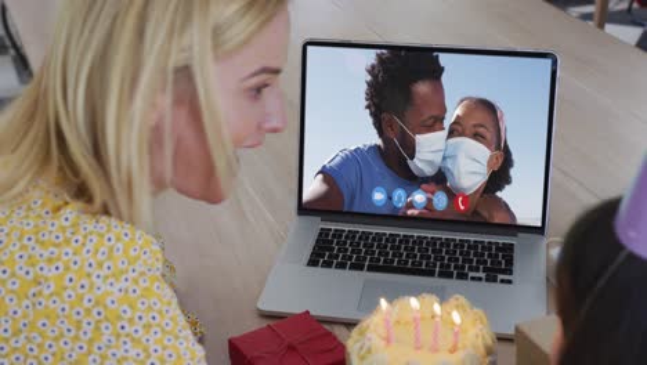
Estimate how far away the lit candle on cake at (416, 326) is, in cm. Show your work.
Endpoints: (414, 296), (419, 349)
Actual size ≈ 5.1 cm
Size in pixels = sqrt((419 - 414)^2 + (349 - 296)^2) = 53 px
Focal length ≈ 860 px
Depth = focal length * actual size / size in pixels = 860 * 5.1 / 53 = 82.8 cm
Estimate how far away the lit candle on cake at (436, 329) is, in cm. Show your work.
Endpoints: (437, 302), (435, 351)
Actual size ≈ 4.7 cm
Size in pixels = sqrt((437 - 435)^2 + (351 - 302)^2) = 49 px
Depth = focal length * actual size / size in pixels = 860 * 4.7 / 49 = 82.5 cm
